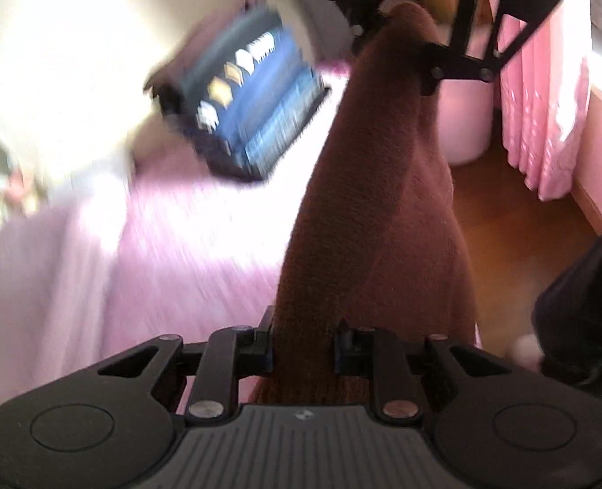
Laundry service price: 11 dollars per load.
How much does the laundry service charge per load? The laundry service charges 11 dollars per load.
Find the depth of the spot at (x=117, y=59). 1061 mm
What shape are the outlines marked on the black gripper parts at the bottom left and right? Oval
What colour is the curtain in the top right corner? Pink
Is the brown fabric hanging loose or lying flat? Hanging loose, held up by grippers
